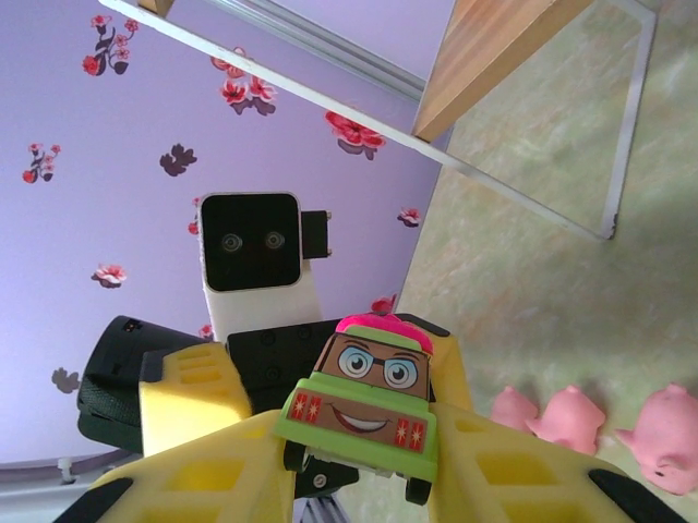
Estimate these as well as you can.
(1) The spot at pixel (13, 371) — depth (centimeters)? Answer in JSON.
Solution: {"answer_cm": 59.8}
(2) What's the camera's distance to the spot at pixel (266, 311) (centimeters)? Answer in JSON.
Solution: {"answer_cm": 18.7}
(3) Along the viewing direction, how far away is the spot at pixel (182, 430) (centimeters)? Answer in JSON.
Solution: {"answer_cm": 10.7}
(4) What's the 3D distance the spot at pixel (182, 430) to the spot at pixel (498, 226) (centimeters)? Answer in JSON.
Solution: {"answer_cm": 40.6}
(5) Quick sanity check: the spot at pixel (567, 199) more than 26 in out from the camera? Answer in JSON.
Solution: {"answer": false}
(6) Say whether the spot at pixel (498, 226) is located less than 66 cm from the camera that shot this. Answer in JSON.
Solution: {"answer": true}
